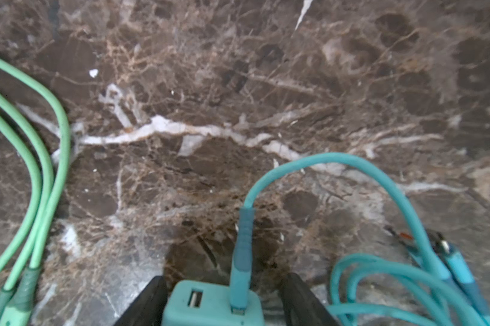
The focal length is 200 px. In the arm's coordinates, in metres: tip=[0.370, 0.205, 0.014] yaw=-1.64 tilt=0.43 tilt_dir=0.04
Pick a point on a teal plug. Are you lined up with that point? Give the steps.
Teal plug: pixel (205, 318)
Spot straight below the gripper: (226, 285)
Gap right in the picture ≈ -0.006 m
Gap up in the picture ≈ 0.002 m
Picture right, in the arm's axes = (cos(yaw), sin(yaw)) = (cos(-1.64), sin(-1.64)) = (-0.069, -0.998)
Picture up, in the arm's axes = (-sin(yaw), cos(yaw)) = (0.998, -0.069)
Move = gap right · picture right + gap up · picture up = -0.006 · (-0.069, -0.998) + 0.002 · (0.998, -0.069) = (0.002, 0.006) m
Target = tip + move = (0.370, 0.205) + (0.002, 0.006) = (0.372, 0.211) m
Distance to move = √(0.002² + 0.006²) = 0.006 m
Lined up (within 0.02 m)? 0.006 < 0.02, so yes
